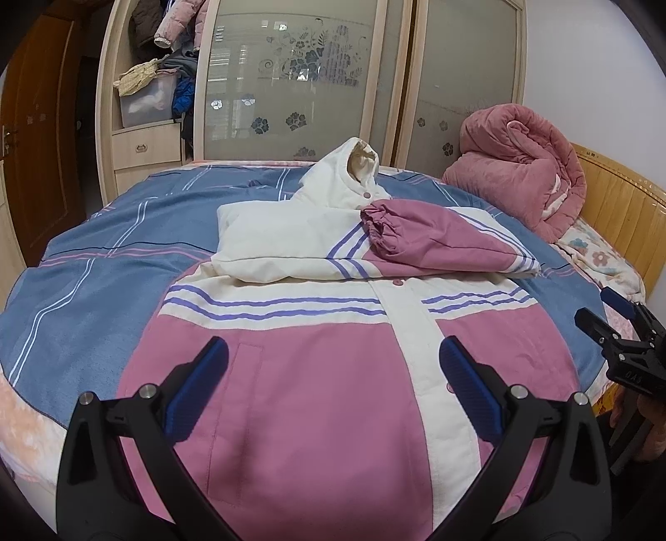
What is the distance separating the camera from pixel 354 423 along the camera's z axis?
167 millimetres

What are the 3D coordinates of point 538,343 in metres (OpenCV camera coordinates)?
(0.274, 0.105, 0.252)

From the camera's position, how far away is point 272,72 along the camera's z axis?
0.859 m

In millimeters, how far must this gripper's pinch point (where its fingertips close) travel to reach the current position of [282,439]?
96

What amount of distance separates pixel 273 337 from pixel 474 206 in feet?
2.788

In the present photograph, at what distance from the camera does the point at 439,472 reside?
144 mm

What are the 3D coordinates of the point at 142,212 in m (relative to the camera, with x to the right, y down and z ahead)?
(-0.411, -0.114, 0.426)

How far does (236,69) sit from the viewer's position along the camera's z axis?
0.810 meters

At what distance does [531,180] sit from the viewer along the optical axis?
692mm

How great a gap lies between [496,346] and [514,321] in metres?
0.071

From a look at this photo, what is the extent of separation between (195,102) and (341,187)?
0.894m

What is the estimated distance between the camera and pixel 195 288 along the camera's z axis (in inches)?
9.41

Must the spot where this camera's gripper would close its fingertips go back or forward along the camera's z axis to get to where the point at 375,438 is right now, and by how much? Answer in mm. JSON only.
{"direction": "forward", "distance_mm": 29}

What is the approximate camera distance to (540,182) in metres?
0.682

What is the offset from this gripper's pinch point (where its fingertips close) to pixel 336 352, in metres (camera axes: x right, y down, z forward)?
(0.002, 0.042, 0.087)

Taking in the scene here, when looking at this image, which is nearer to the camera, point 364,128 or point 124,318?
point 124,318

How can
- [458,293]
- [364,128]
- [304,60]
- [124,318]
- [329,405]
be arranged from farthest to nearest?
[364,128] → [304,60] → [458,293] → [124,318] → [329,405]

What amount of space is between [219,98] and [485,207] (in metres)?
1.163

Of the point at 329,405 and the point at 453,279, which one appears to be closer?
the point at 329,405

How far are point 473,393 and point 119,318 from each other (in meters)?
0.315

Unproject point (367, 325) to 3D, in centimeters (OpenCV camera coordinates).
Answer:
(3.4, 6.1, 25.6)

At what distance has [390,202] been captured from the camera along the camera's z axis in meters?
0.411

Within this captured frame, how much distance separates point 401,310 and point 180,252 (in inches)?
12.50

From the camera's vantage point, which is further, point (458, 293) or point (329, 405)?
point (458, 293)

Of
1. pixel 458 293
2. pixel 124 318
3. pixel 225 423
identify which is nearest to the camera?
pixel 225 423

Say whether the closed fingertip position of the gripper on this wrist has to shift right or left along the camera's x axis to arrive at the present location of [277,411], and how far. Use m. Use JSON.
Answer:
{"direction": "left", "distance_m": 0.042}

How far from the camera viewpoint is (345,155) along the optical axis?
55.6cm
